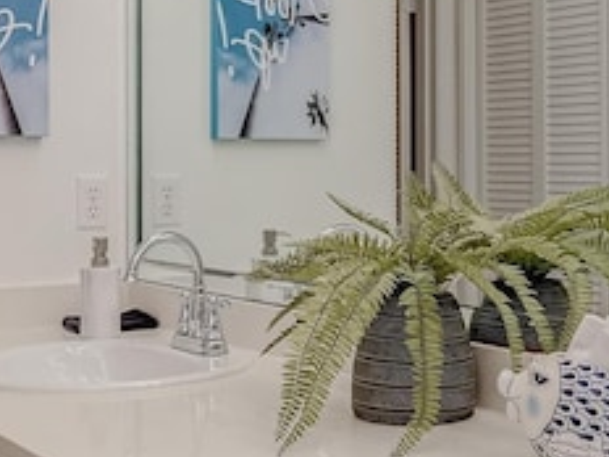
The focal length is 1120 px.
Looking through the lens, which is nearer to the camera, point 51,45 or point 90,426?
point 90,426

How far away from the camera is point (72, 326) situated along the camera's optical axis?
2.20 metres

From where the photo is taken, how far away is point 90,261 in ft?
7.74

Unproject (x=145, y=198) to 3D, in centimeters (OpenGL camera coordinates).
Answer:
(-33, 6, -237)

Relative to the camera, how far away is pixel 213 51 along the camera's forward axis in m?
2.19

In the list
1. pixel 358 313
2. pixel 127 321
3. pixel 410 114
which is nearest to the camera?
pixel 358 313

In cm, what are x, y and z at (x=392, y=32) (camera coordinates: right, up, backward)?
(14, 30, -172)

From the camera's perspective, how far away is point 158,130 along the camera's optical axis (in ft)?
7.68

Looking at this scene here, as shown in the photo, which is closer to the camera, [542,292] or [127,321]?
[542,292]

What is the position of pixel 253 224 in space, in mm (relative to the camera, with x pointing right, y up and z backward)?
(-94, 8, -2111)

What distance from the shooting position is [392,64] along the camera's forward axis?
5.63 ft

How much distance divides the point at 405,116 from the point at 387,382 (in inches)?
17.8

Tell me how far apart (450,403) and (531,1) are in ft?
1.76

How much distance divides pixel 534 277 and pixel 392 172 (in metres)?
0.39

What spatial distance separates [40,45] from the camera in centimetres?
226

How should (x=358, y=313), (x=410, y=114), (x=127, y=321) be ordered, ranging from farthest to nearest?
(x=127, y=321), (x=410, y=114), (x=358, y=313)

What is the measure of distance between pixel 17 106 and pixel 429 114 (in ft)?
3.17

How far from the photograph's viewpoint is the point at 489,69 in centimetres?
153

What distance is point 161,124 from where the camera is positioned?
2335 millimetres

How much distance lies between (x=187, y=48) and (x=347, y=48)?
49cm

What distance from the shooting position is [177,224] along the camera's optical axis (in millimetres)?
2327

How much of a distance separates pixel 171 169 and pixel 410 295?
41.9 inches
